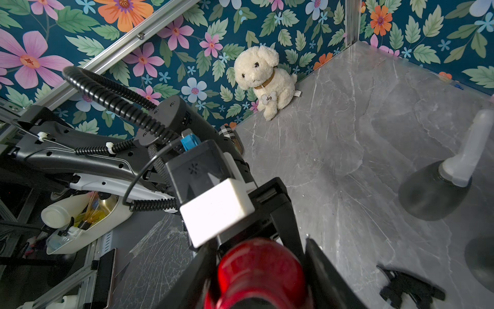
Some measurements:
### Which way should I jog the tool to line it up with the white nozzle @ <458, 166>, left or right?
right

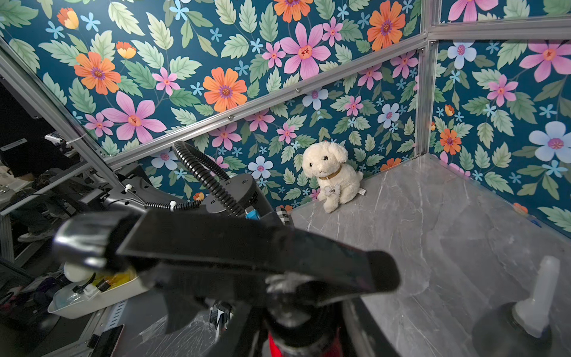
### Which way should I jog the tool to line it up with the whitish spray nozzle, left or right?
right

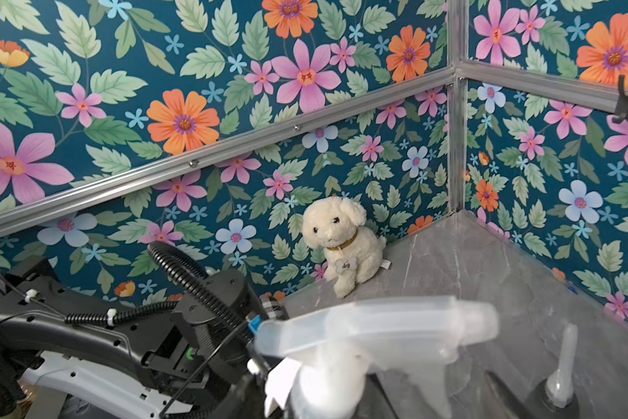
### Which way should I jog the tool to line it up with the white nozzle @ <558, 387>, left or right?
right

